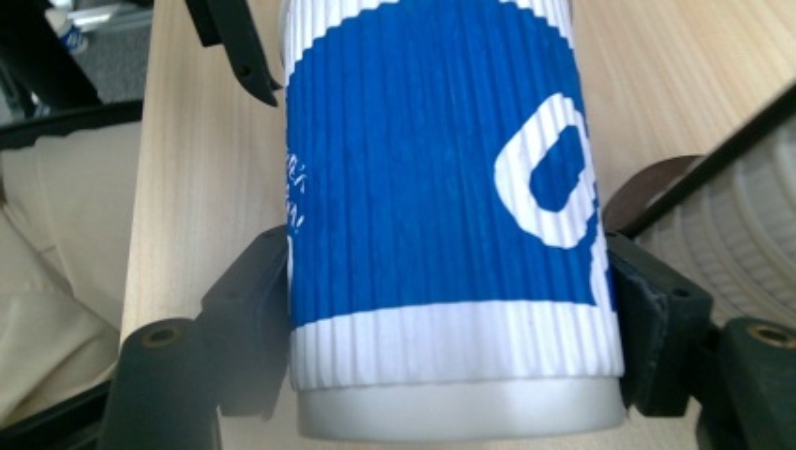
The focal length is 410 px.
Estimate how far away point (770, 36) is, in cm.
22.8
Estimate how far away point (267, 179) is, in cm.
21.0
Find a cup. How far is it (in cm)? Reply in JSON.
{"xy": [455, 340], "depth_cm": 5.8}
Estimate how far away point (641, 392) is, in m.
0.070
